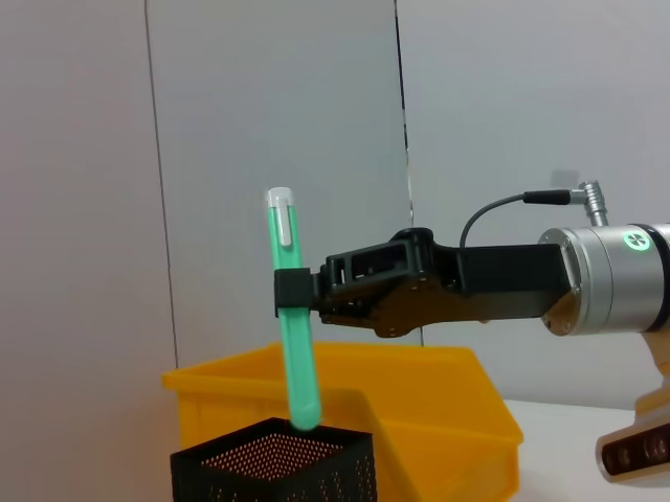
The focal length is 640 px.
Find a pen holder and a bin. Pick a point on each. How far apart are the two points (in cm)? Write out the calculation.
Pen holder: at (270, 460), depth ≈ 34.7 cm
Bin: at (447, 438), depth ≈ 46.9 cm
Gap across the image ≈ 12.1 cm
Depth gap = 46.9 − 34.7 = 12.2 cm
Straight-line distance = √(gap across the image² + depth gap²) = √(12.1² + 12.2²) = 17.2 cm
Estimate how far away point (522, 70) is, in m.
0.78
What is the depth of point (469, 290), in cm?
29.5
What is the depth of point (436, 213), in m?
0.84
